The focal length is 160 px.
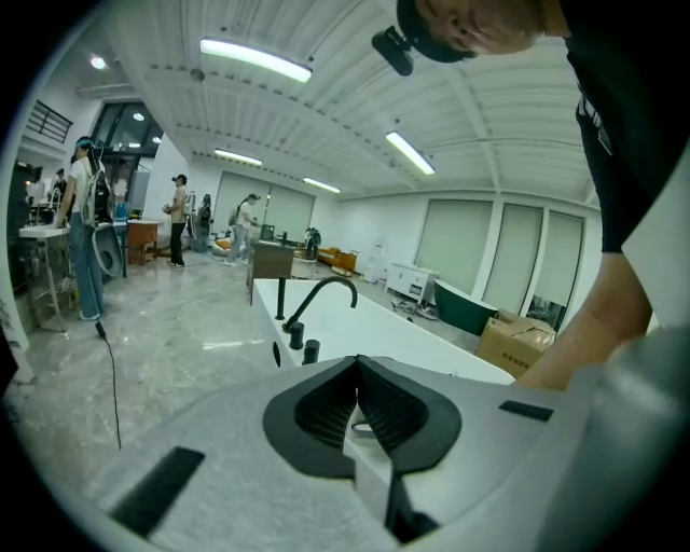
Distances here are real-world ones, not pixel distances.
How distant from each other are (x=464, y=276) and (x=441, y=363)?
3.042 meters

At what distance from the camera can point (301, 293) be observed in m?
1.122

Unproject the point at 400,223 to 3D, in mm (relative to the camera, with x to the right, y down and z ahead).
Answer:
(1368, -1397, 4147)

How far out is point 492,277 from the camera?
8.495 feet

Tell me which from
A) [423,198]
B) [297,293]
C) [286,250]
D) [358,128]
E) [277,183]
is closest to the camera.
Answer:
[297,293]

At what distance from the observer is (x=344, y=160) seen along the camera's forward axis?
3.310 m

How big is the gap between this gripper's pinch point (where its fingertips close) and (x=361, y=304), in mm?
1074

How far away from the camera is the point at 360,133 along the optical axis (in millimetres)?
2221

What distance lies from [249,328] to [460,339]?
8.956 ft

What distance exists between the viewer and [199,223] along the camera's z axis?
3.344 m

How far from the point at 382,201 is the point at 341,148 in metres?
2.134

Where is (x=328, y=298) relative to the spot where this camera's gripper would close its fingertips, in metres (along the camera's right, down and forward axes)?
(-0.177, 0.126, 1.185)

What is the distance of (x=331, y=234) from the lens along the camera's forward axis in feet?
20.110

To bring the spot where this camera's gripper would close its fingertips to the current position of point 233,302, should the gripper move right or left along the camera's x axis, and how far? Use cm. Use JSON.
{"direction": "left", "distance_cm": 140.5}

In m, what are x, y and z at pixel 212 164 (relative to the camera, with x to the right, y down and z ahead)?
(-4.236, -3.472, 3.587)

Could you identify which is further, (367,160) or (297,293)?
(367,160)

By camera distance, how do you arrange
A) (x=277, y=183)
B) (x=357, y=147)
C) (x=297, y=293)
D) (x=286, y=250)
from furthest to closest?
1. (x=277, y=183)
2. (x=357, y=147)
3. (x=286, y=250)
4. (x=297, y=293)

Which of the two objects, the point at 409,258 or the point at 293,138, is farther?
the point at 409,258

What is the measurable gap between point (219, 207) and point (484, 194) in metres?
7.150

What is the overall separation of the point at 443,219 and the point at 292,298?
372.7cm

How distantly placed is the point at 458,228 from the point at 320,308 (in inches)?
135.61

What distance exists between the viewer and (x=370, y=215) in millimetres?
4927

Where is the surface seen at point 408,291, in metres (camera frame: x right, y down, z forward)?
(1.264, 0.341, 3.389)

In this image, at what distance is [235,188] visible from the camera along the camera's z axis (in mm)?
4234

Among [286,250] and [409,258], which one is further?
[409,258]

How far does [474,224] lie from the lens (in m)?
2.820

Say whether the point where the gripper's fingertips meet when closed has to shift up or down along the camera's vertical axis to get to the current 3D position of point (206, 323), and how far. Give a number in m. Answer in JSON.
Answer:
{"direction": "down", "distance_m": 0.390}
